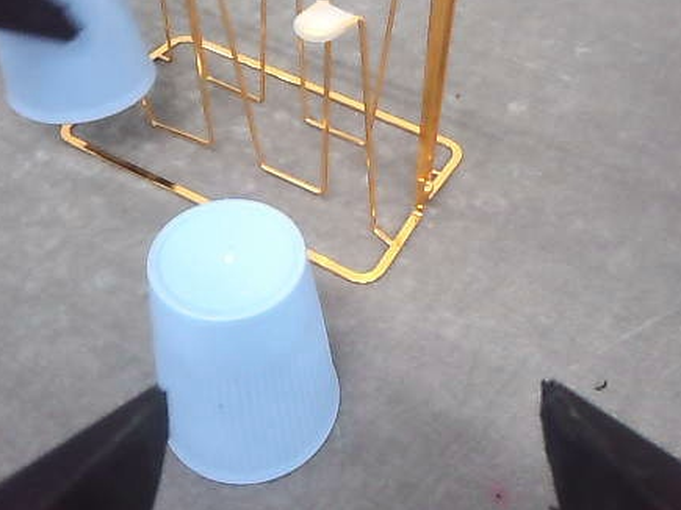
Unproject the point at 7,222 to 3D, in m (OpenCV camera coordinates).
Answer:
(-0.188, -0.018, 0.405)

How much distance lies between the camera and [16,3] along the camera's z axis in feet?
1.10

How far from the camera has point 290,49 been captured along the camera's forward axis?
0.51m

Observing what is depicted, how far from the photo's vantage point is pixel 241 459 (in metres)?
0.30

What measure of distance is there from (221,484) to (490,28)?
0.39m

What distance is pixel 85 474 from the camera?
93mm

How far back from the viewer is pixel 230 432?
284mm

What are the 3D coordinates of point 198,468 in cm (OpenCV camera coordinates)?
(-6.2, 9.3, 31.2)

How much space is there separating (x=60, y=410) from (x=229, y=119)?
0.21m

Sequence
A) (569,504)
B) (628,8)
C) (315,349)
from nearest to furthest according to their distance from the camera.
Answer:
(569,504)
(315,349)
(628,8)

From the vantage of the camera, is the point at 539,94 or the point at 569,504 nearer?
the point at 569,504

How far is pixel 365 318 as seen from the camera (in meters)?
0.37

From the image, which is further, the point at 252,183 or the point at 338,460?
the point at 252,183

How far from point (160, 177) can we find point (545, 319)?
9.38 inches

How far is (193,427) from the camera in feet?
0.95

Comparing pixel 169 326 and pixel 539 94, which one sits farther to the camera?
pixel 539 94

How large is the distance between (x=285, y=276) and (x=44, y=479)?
16.2 cm

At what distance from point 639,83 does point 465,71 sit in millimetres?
122

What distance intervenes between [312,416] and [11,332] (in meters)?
0.17

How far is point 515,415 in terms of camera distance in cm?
33.6

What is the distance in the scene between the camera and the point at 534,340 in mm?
362

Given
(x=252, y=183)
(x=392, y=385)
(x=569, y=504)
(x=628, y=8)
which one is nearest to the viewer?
(x=569, y=504)

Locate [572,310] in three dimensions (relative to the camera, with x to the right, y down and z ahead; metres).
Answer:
(0.123, 0.029, 0.373)
